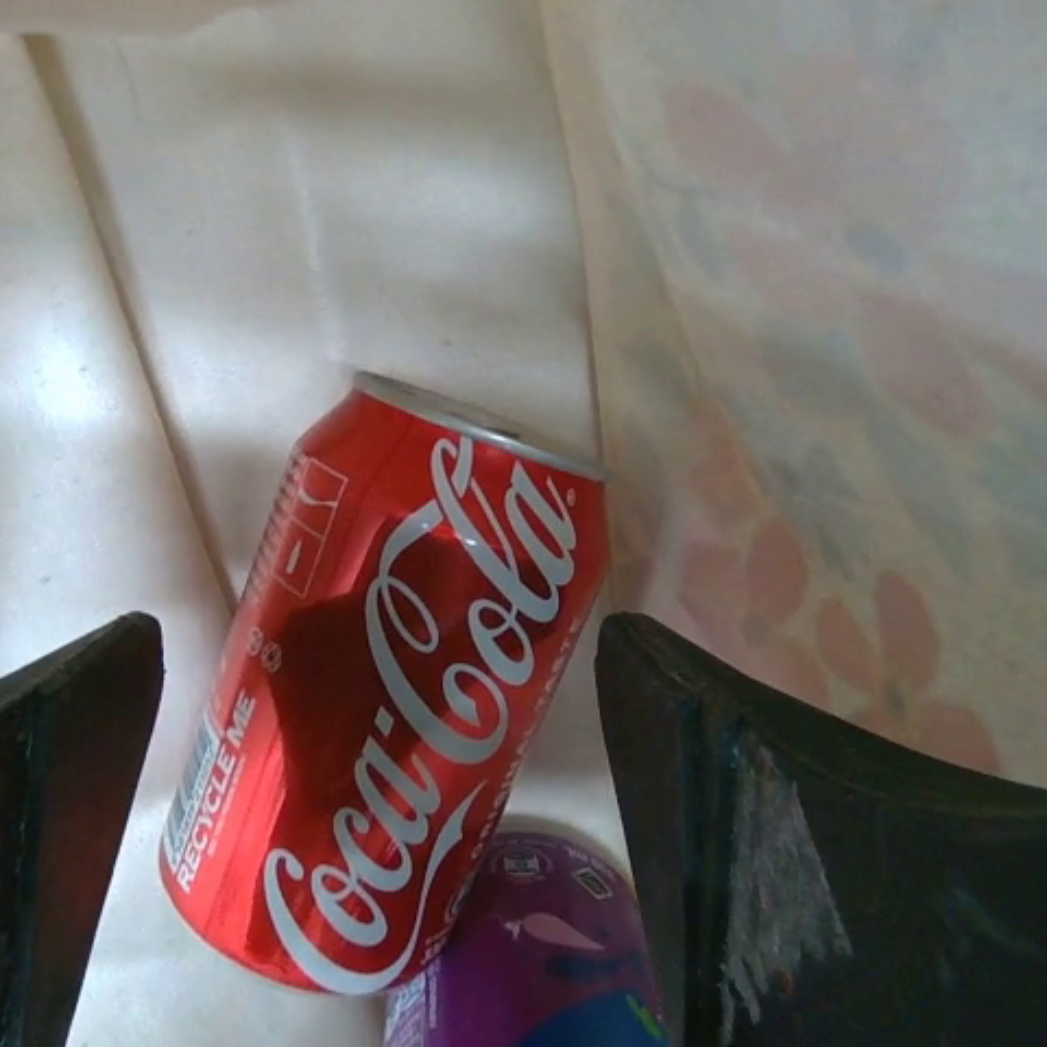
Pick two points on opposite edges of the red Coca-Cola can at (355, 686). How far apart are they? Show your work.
Physical size ≈ 6.0 cm
Opposite edges: (226, 641), (527, 748)
Size in pixels = √((527 − 226)² + (748 − 641)²) = 319 px
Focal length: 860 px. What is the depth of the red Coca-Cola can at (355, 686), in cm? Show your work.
Distance from the camera = focal length × physical size ÷ size in pixels = 860 × 6.0 ÷ 319 = 16.2 cm
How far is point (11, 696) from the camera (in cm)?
9.9
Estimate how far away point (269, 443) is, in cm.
19.5
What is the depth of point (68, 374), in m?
0.178
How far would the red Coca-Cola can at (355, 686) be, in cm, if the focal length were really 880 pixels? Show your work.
Distance from the camera = focal length × physical size ÷ size in pixels = 880 × 6.0 ÷ 319 = 16.6 cm
